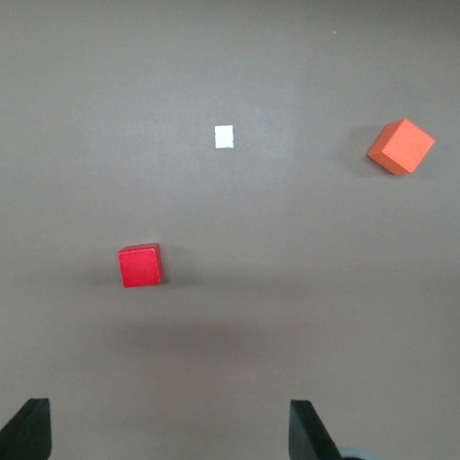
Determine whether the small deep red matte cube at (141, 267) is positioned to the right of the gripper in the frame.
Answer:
No.
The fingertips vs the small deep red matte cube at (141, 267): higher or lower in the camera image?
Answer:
Lower.
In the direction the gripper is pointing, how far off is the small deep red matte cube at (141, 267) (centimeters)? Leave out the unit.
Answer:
36.9
